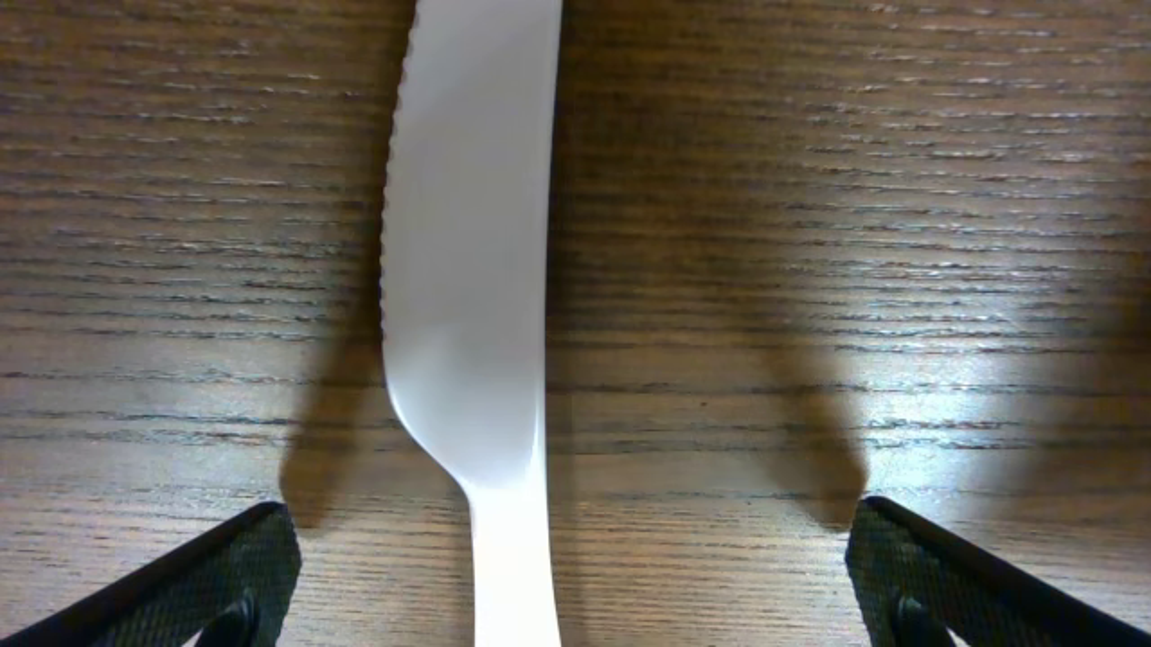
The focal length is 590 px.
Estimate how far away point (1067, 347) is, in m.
0.086
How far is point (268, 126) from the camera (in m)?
0.074
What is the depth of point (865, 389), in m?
0.089
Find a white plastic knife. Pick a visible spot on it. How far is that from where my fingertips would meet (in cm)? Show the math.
Where the fingertips would meet: at (572, 531), depth ~ 9.5 cm
White plastic knife: at (470, 168), depth ~ 7.1 cm
Forward = object depth - fingertip depth = 7.1 - 9.5 = -2.4 cm
Right of the fingertips ~ -1.2 cm
Down from the fingertips ~ -5.3 cm
Total distance = sqrt(forward**2 + right**2 + down**2) = sqrt((-2.4)**2 + (-1.2)**2 + (-5.3)**2) = 5.9 cm
